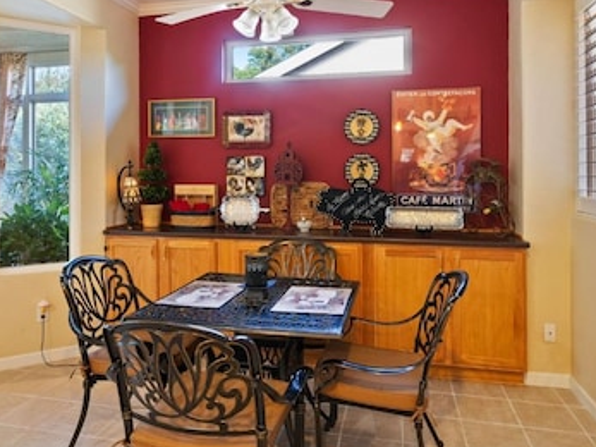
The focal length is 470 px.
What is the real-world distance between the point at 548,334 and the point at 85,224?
136 inches

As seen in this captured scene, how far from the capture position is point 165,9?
3945mm

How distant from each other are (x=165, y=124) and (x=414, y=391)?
305cm

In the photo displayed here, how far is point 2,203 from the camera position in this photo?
3504 mm

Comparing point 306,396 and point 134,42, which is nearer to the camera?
point 306,396

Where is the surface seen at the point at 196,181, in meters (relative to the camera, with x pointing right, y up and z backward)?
(-0.89, 0.38, -4.11)

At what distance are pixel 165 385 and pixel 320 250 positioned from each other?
5.26 ft

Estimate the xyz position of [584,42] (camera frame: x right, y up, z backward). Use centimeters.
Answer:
(178, 113, -290)

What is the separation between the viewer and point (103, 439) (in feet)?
8.54

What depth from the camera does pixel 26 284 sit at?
356 cm

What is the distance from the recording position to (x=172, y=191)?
13.6 ft

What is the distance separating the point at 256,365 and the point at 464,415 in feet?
6.05

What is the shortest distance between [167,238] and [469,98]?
2540 mm

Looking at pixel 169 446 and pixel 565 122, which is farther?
pixel 565 122

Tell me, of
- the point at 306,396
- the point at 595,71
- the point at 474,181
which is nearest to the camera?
the point at 306,396

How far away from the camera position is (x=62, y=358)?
3691mm

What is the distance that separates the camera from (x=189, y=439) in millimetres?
1715

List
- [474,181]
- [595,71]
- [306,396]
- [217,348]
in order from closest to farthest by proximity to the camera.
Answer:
[217,348], [306,396], [595,71], [474,181]

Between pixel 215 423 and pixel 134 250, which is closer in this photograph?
pixel 215 423

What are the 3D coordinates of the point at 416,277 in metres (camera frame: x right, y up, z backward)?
(0.80, -0.35, -3.26)

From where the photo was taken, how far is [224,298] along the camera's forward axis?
2462 millimetres

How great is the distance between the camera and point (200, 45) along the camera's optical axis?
3988mm

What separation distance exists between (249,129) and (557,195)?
2.33 m
